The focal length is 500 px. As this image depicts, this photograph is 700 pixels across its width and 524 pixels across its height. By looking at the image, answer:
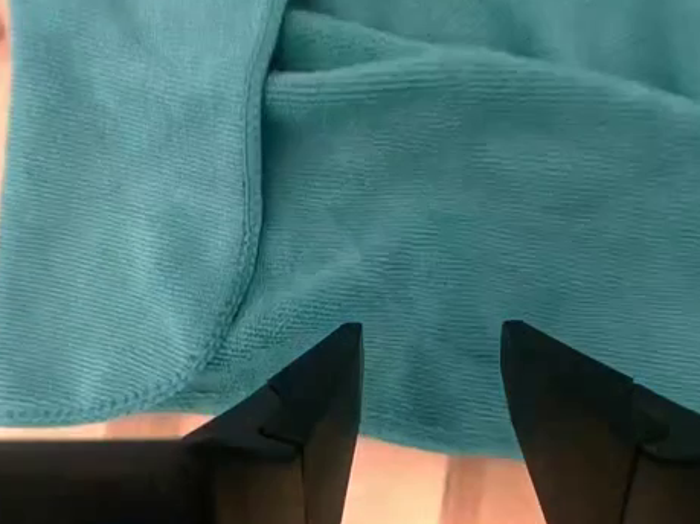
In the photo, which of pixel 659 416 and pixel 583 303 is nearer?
pixel 659 416

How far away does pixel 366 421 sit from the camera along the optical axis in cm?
11.6

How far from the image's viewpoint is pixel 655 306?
108 millimetres

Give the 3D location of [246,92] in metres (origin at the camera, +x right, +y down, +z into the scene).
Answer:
(-0.025, -0.042, 0.123)

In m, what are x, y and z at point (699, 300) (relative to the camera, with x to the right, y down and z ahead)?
(0.080, 0.009, 0.106)

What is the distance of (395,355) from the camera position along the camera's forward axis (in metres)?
0.116

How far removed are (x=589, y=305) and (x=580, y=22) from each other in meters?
0.071

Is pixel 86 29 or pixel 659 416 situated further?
pixel 86 29

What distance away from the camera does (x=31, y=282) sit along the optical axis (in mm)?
136

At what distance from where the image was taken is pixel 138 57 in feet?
0.442

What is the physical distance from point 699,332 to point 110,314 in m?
0.144

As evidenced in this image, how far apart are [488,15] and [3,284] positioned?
0.472ft

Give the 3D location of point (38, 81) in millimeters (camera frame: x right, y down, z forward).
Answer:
(-83, -48, 139)

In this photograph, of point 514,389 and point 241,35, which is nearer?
point 514,389

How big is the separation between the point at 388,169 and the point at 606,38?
2.53 inches

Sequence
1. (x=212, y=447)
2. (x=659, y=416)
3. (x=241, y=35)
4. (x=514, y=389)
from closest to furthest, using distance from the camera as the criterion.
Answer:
(x=212, y=447) < (x=659, y=416) < (x=514, y=389) < (x=241, y=35)

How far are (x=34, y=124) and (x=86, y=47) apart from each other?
0.081ft

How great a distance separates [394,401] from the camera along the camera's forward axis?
0.115 m

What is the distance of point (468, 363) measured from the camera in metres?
0.115

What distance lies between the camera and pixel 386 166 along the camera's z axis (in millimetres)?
121

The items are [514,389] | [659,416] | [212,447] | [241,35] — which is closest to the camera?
[212,447]

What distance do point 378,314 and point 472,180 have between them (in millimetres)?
39

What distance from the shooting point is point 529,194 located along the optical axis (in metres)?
0.113
